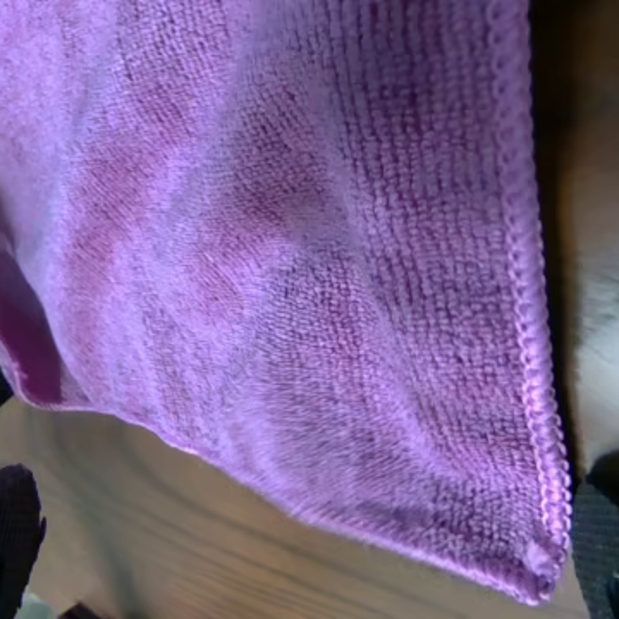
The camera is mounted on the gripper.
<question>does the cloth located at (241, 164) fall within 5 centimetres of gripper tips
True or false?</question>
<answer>false</answer>
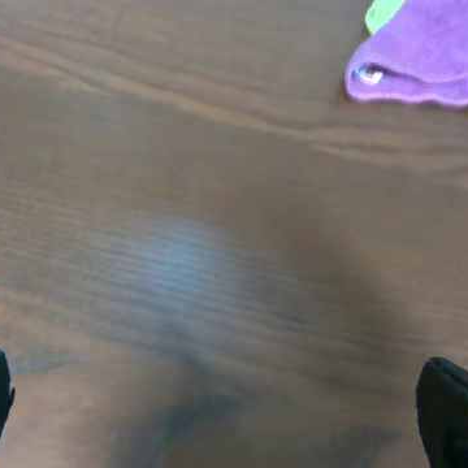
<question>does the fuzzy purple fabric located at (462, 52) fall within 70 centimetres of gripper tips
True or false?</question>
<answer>true</answer>
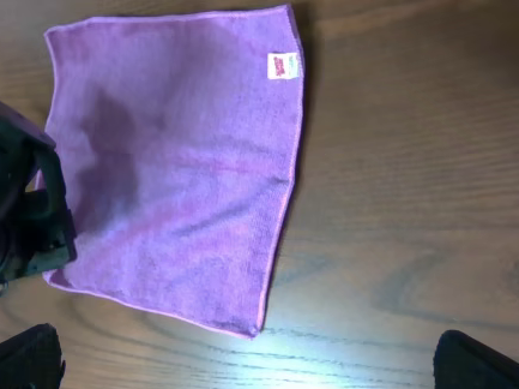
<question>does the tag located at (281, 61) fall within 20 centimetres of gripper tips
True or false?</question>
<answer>false</answer>
